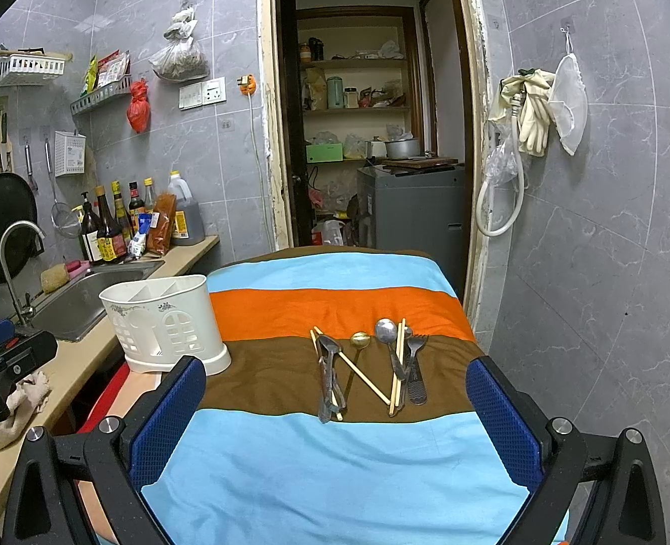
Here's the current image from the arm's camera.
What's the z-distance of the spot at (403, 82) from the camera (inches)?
76.3 in

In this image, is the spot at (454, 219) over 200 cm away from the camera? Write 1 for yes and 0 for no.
0

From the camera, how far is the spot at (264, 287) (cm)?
60.4 cm

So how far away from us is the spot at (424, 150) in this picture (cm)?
196.9 cm

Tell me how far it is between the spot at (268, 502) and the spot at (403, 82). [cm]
242.8 cm

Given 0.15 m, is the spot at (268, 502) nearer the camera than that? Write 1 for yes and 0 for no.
0

